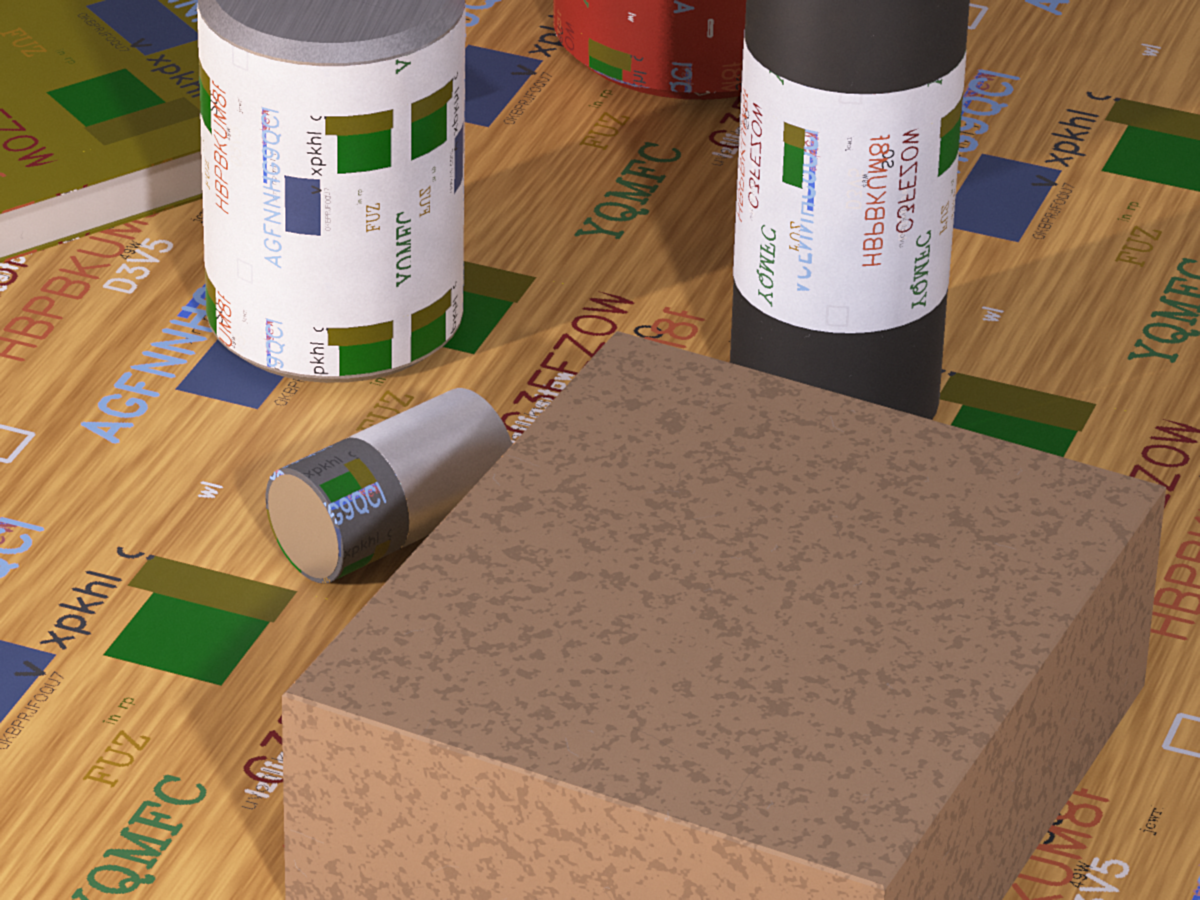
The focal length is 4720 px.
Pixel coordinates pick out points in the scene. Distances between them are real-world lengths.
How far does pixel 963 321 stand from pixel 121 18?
29.2 centimetres

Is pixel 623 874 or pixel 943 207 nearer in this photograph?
pixel 623 874

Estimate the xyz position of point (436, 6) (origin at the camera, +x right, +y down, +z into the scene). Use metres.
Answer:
(-0.045, -0.122, 1.295)

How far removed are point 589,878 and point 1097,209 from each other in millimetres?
403

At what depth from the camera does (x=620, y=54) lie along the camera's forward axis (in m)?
1.468

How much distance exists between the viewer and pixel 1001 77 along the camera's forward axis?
4.897 feet

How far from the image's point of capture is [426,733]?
1100 mm

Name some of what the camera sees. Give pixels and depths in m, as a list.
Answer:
- can (333, 181): 1.296 m
- battery (383, 484): 1.247 m

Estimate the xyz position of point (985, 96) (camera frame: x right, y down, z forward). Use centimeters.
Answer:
(12.1, -11.1, 148.2)

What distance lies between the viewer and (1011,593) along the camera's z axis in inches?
45.34

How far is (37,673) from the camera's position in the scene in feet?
4.009

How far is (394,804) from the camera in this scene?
3.653ft

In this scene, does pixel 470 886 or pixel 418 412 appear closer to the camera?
pixel 470 886

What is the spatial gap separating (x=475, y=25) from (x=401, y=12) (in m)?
0.222

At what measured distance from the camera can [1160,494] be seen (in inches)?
46.83

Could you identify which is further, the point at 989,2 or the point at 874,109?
the point at 989,2

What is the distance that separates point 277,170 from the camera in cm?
129.7

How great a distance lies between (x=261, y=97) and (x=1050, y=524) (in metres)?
0.259
